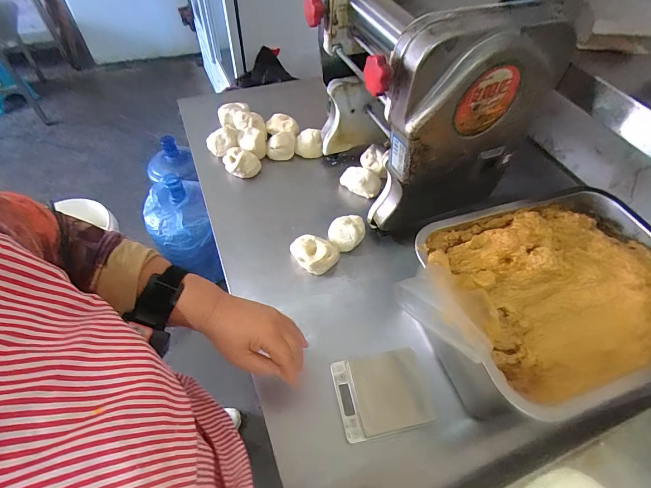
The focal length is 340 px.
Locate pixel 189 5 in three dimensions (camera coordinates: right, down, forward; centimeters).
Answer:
(-71.7, -125.6, 180.4)

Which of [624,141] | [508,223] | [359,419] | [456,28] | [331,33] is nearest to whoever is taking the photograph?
[456,28]

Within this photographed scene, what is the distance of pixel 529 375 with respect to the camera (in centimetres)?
44.1

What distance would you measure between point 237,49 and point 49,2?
1.511 metres

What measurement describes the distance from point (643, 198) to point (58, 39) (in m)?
2.804

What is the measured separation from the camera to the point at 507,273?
0.469 meters

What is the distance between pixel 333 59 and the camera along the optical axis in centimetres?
60.6

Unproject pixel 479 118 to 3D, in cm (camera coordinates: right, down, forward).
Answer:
(20.8, -17.0, 46.5)

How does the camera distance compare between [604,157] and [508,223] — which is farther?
[604,157]

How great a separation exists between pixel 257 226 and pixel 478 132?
0.517 metres

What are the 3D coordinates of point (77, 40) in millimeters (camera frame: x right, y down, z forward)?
(-1471, -1204, 2033)

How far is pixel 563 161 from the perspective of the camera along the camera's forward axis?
0.842 m

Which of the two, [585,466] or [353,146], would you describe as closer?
[585,466]

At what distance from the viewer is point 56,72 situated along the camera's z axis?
211.5cm

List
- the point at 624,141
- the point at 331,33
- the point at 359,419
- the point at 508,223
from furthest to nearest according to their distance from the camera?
the point at 624,141 → the point at 331,33 → the point at 508,223 → the point at 359,419

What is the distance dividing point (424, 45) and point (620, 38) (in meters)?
0.342

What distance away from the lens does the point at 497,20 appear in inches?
15.21

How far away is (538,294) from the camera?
47.4 cm

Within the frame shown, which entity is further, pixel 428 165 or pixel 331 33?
pixel 331 33

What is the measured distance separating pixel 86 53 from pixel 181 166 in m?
1.473

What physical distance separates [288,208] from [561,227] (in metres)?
0.511

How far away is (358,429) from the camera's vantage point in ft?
1.479

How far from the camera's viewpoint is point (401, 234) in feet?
2.189
